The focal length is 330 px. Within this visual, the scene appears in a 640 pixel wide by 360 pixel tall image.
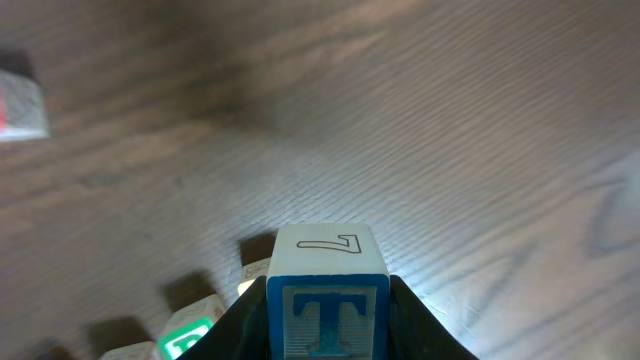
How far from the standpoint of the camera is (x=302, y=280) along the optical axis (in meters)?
0.077

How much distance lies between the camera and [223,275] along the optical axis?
204 mm

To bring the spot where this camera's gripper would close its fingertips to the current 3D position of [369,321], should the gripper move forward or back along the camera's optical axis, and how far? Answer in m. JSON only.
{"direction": "back", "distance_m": 0.017}

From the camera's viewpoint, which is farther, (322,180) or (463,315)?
(463,315)

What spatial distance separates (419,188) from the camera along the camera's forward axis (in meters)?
0.220

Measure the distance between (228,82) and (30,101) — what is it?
0.343ft

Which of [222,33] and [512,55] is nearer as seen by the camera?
[222,33]

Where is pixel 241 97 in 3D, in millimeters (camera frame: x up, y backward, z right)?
(51, -198, -49)

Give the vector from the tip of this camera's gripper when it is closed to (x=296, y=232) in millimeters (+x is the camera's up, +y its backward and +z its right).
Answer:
(18, -6, -7)

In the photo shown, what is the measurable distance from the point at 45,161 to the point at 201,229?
0.312ft

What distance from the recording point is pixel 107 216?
192mm

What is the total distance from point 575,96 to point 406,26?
0.137 metres

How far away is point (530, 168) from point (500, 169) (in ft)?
0.079

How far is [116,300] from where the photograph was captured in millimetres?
196

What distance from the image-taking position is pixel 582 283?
0.808 ft

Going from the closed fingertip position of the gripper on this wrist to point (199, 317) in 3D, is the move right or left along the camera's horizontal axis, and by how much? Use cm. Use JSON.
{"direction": "left", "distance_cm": 6.7}

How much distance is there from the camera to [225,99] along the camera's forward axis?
197mm

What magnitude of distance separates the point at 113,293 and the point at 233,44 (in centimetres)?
16.8

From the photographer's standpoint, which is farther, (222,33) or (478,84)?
(478,84)

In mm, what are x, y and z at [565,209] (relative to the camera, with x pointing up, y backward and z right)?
(-21, -239, 181)

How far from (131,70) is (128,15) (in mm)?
31

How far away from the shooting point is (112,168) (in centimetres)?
19.0

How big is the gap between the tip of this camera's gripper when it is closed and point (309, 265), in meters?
0.019

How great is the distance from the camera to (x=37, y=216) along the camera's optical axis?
18.6cm

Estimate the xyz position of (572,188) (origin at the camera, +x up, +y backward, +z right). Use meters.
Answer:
(-0.006, -0.239, 0.186)
